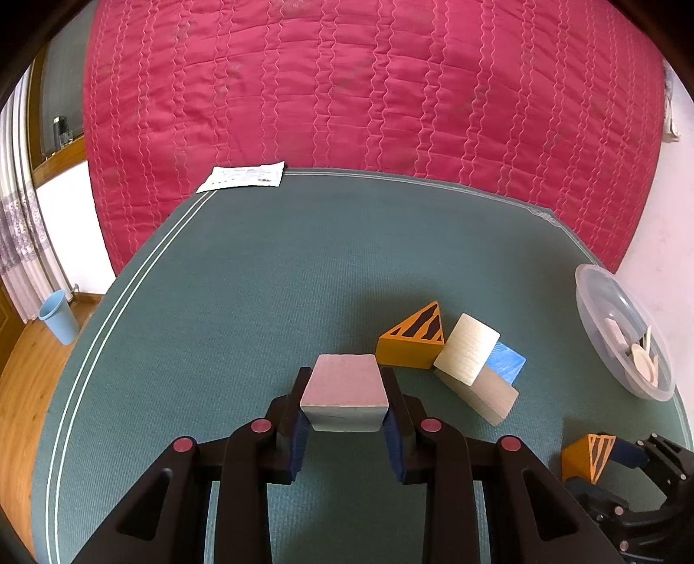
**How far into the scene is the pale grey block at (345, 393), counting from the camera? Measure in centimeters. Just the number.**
9.7

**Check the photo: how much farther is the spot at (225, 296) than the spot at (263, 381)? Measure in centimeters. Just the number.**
5.0

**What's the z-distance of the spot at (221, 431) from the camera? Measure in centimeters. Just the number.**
13.2

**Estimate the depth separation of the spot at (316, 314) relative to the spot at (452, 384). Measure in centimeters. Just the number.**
4.4

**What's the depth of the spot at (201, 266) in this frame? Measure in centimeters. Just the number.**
23.7

